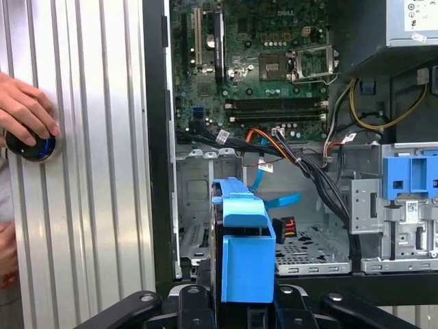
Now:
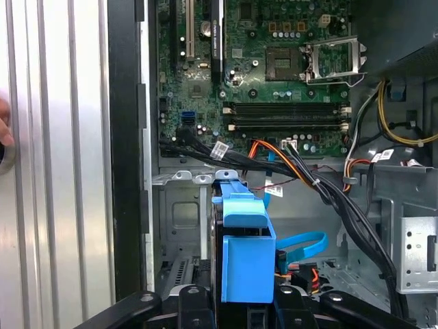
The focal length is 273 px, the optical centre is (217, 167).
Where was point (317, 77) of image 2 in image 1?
[300, 77]
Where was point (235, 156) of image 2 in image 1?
[234, 141]
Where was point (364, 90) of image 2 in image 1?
[341, 86]
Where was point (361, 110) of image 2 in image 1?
[337, 103]
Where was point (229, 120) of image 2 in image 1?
[230, 114]
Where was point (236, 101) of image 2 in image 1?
[236, 98]
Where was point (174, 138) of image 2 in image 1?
[187, 129]
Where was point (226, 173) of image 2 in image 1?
[226, 150]
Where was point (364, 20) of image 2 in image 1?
[337, 31]
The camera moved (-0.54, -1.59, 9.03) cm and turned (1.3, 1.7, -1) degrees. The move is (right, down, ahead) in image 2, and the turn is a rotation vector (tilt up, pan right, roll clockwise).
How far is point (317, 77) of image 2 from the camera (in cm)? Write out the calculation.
Same point in image 1: (300, 77)
Lens distortion: small
Without the rotation = (300, 77) rotated by (-1.3, -1.7, 1) degrees = (292, 86)
Shift in x = 292 − 317 = -25 px
Pixels from centre = 292 − 217 = 75 px
Depth = (focal length × move right − pixels from centre × move ahead) ÷ shift = (273 × (-0.54) − 75 × 9.03) ÷ (-25) = (-147.42 − 677.25) ÷ (-25) = -824.67 ÷ (-25) = 33.0 cm
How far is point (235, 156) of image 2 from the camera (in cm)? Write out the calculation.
Same point in image 1: (234, 141)
Lens distortion: small
Without the rotation = (234, 141) rotated by (-1.3, -1.7, 1) degrees = (226, 147)
Shift in x = 226 − 235 = -9 px, too small to triangulate
Depth by eye ≈ 28.0 cm
